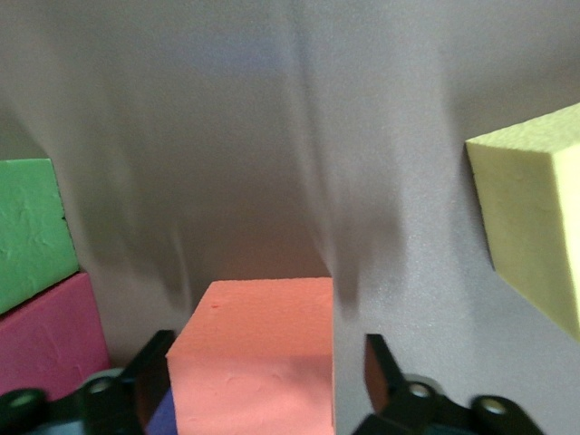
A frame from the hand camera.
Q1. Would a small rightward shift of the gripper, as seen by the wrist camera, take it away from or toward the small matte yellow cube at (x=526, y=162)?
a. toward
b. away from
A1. a

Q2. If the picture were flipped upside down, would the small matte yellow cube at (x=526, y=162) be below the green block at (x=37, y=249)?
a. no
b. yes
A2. b

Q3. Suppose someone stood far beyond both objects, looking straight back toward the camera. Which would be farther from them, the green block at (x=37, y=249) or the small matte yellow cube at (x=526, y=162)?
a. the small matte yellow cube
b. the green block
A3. a

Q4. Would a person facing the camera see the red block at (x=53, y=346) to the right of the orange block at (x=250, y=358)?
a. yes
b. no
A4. a

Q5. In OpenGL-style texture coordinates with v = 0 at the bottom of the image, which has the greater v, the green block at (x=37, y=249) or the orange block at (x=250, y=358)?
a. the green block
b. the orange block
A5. a

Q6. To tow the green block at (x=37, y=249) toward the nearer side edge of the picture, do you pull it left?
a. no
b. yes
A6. b

